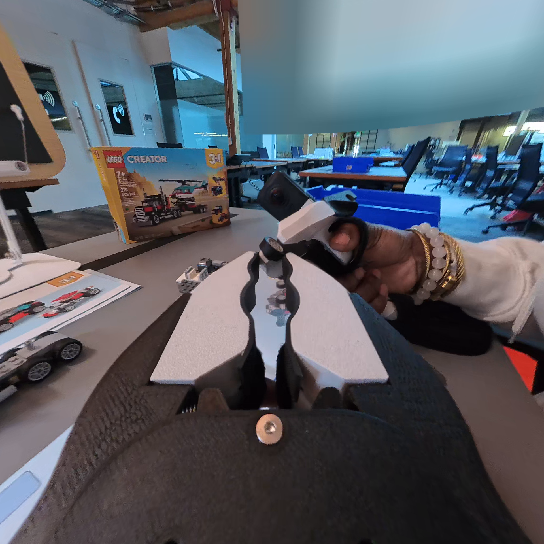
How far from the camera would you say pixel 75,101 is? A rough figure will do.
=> Pixel 75,101 sits 141 inches from the camera.
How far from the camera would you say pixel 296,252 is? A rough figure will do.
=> Pixel 296,252 sits 7 inches from the camera.
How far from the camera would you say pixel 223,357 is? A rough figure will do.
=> Pixel 223,357 sits 3 inches from the camera.
